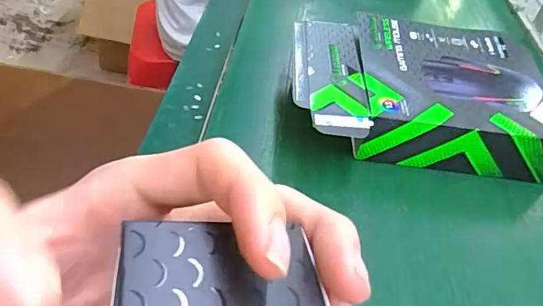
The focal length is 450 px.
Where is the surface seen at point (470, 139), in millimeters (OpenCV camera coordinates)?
(171, -13, 406)

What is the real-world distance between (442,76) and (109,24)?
179.1 cm

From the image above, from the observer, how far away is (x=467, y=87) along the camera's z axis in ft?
1.441

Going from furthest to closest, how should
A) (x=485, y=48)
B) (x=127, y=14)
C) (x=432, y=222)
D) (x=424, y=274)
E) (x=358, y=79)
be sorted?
(x=127, y=14) → (x=485, y=48) → (x=358, y=79) → (x=432, y=222) → (x=424, y=274)

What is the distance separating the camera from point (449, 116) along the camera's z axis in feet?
1.319

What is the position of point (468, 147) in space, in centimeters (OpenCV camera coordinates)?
(17.2, -0.5, 41.2)

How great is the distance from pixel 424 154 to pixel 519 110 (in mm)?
93

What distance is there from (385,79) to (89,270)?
0.345m

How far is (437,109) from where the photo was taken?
16.00 inches

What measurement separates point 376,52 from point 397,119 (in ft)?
0.311

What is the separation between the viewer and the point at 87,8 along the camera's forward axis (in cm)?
188.8

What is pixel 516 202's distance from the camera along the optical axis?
0.424m

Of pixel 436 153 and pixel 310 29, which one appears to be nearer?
pixel 436 153

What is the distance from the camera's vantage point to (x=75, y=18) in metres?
1.861

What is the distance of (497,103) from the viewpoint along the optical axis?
0.427 m

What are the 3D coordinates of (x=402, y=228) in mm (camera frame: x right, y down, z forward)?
(106, 61, 382)

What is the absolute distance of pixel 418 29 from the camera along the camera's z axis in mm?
481

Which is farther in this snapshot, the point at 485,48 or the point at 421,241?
the point at 485,48

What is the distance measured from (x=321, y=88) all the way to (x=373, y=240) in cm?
13.9

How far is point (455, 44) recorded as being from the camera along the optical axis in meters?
0.480

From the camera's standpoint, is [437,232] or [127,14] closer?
[437,232]

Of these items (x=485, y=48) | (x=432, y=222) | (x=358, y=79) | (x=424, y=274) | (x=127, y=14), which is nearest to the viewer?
(x=424, y=274)

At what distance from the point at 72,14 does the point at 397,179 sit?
1.844 m
